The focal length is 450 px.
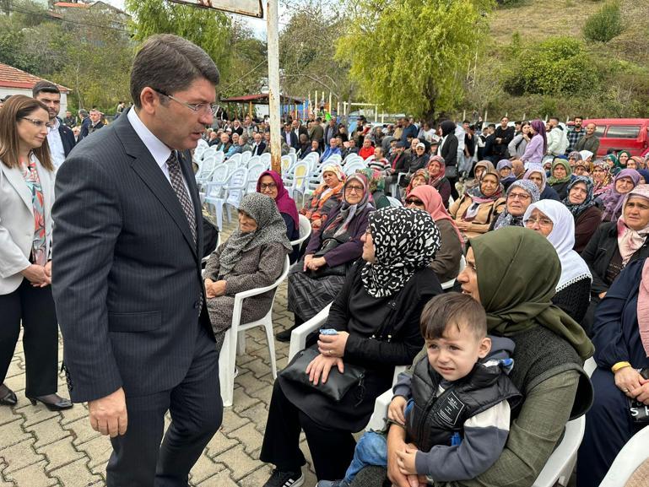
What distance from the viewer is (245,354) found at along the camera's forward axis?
133 inches

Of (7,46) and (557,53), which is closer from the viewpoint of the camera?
(557,53)

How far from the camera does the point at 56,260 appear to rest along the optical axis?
4.09ft

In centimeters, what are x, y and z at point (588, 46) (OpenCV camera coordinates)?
(2043, -1521, 3489)

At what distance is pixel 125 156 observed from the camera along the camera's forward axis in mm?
1316

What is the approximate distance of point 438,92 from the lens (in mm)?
15089

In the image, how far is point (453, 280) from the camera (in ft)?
10.4

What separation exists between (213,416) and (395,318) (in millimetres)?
870

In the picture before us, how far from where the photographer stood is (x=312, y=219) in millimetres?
4797

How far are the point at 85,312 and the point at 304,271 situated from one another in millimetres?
2393

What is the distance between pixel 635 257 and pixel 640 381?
1.18m

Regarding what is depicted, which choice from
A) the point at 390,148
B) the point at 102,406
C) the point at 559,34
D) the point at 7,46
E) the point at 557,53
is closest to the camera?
the point at 102,406

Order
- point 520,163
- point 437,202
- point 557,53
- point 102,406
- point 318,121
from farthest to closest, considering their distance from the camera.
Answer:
point 557,53 > point 318,121 > point 520,163 > point 437,202 > point 102,406

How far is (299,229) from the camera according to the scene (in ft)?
13.7

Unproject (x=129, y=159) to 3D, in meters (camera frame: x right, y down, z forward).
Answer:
(-0.57, -0.25, 1.32)

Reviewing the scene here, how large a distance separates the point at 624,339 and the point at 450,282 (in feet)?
3.68

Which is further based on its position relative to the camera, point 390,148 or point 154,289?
point 390,148

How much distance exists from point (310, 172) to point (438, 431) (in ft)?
23.4

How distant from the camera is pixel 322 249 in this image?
3684 millimetres

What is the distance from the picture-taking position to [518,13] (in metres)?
51.3

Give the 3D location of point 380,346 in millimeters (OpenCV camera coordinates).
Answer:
(246, 454, 1989)

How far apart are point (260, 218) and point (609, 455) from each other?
2206mm

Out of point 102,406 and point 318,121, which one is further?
point 318,121
